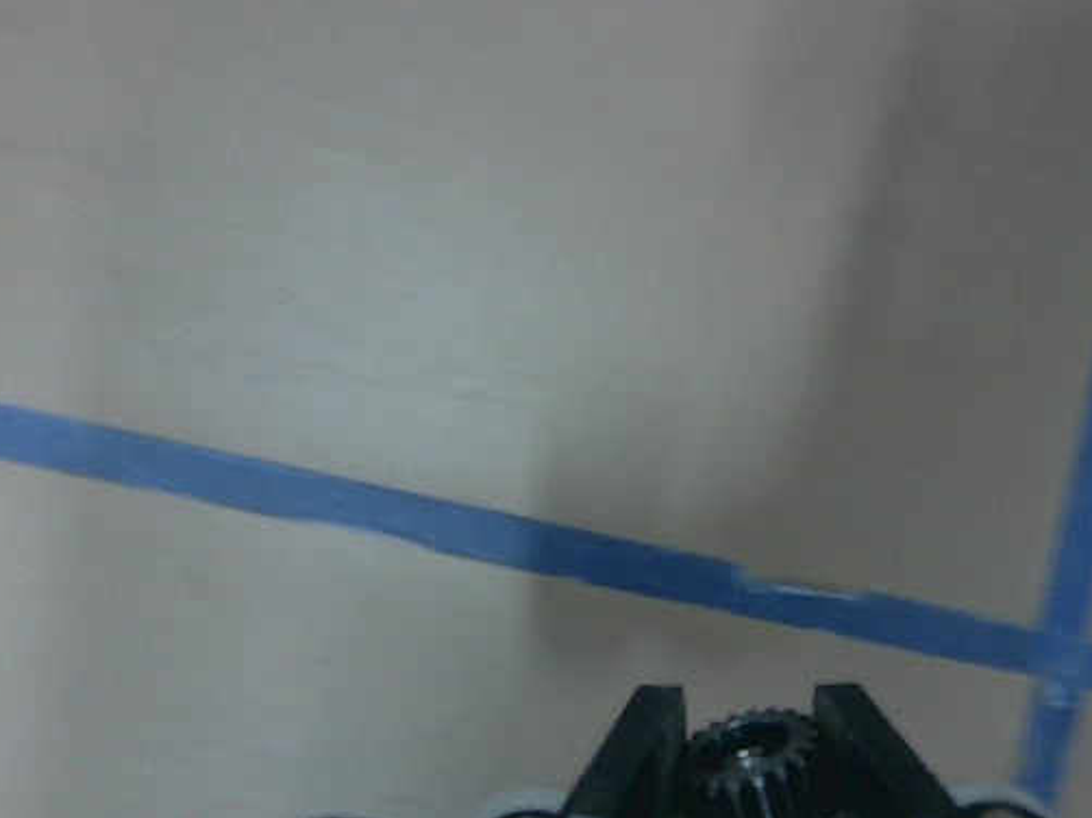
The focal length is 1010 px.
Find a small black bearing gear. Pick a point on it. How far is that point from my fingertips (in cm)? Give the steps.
Where the fingertips would meet: pixel (745, 740), depth ≈ 16.0 cm
Small black bearing gear: pixel (755, 792), depth ≈ 12.5 cm
Forward = object depth − fingertip depth = 12.5 − 16.0 = -3.5 cm
Right of the fingertips ≈ -0.1 cm
Down from the fingertips ≈ -0.6 cm
Straight-line distance = √(forward² + right² + down²) = √((-3.5)² + (-0.1)² + (-0.6)²) = 3.6 cm
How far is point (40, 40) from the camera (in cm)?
17.4
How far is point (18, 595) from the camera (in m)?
0.188
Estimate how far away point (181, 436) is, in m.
0.185
